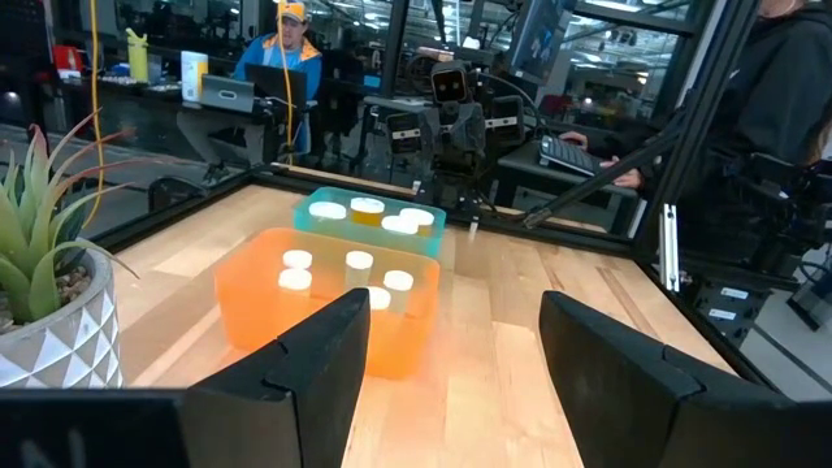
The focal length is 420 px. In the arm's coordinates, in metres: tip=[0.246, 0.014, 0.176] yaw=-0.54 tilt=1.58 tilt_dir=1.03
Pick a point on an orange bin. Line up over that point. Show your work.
Orange bin: at (264, 310)
Going straight down, the gripper lands: below the picture
Gap right in the picture ≈ -0.113 m
Gap up in the picture ≈ 0.211 m
Picture right, in the arm's axes = (cos(yaw), sin(yaw)) = (cos(-0.54), sin(-0.54)) = (0.858, -0.514)
Picture up, in the arm's axes = (-sin(yaw), cos(yaw)) = (0.514, 0.858)
Move = gap right × picture right + gap up × picture up = -0.113 × (0.858, -0.514) + 0.211 × (0.514, 0.858) = (0.011, 0.239) m
Target = tip + move = (0.246, 0.014) + (0.011, 0.239) = (0.257, 0.253) m
Length of the move = √(0.011² + 0.239²) = 0.239 m
Lined up before the move (within 0.02 m)? 0.239 ≥ 0.02, so no
